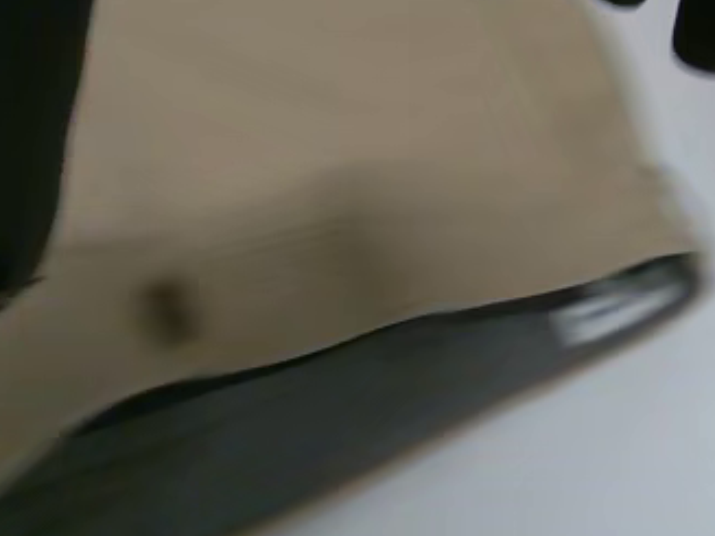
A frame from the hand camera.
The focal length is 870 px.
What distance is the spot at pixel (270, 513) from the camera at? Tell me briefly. Approximately 24.7 centimetres.
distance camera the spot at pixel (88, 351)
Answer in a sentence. It's 24.2 centimetres away.
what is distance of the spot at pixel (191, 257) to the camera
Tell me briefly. Depth: 27.1 centimetres.
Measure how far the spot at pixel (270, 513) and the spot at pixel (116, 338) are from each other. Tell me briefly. Looks like 6.4 centimetres.
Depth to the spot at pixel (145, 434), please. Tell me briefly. 24.0 centimetres, roughly.
